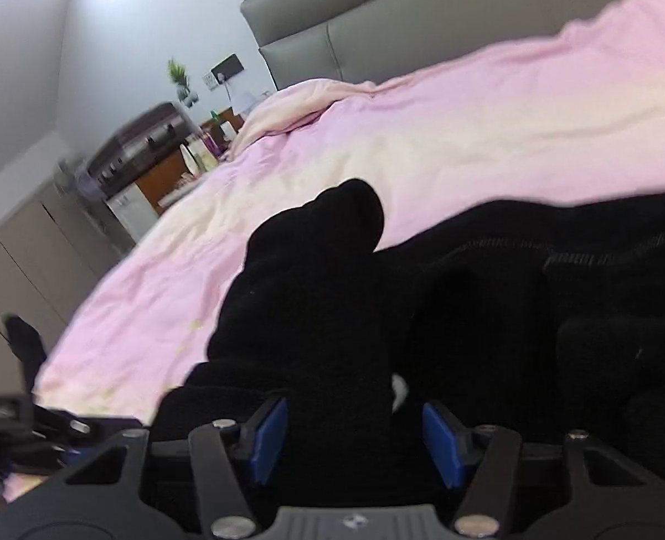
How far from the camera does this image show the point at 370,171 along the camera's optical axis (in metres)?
0.487

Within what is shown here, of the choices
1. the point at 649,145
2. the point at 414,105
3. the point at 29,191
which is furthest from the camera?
the point at 29,191

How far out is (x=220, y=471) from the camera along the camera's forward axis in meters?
0.068

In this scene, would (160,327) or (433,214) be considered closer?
(433,214)

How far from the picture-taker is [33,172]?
263.8cm

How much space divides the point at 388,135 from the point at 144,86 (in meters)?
2.102

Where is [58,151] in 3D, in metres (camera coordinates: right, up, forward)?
(-2.334, 1.061, 2.819)

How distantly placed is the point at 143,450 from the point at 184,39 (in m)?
2.162

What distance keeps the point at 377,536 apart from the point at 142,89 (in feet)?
8.536

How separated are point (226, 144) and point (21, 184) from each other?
213.7cm

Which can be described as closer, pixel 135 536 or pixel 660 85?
pixel 135 536

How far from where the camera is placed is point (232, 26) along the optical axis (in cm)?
155.8

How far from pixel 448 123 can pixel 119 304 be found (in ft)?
1.844

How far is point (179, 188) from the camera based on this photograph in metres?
1.876

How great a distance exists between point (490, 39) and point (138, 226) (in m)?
1.988

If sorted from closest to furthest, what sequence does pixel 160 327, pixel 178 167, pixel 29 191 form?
1. pixel 160 327
2. pixel 178 167
3. pixel 29 191

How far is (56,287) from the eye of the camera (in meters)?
2.796

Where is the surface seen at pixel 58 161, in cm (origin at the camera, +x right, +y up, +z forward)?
(-231.2, 96.9, 281.9)

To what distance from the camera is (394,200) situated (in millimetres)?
397

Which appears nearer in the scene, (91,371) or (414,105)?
(91,371)

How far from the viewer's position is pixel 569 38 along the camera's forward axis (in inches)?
22.59

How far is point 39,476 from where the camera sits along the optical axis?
0.545 ft

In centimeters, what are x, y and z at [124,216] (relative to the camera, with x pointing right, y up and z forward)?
(-121.3, 33.2, 216.4)
